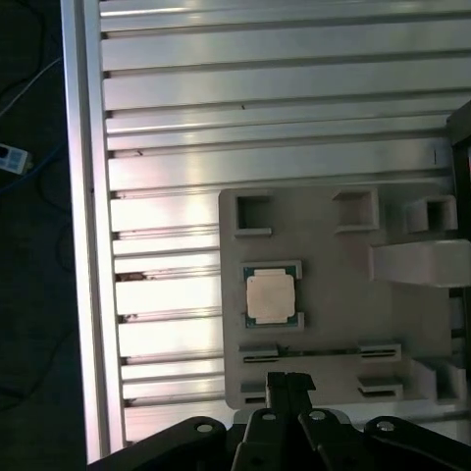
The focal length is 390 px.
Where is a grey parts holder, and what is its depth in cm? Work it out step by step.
Location: (337, 296)
Edge pixels: (222, 299), (447, 290)
Span in pixels = √((447 - 222)² + (299 - 290)²) = 225 px
Real span ≈ 21.6 cm
Depth = focal length · real span / span in pixels = 390 · 21.6 / 225 = 37.4 cm
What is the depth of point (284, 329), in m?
0.354
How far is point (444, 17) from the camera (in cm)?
38.7
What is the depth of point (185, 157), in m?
0.377
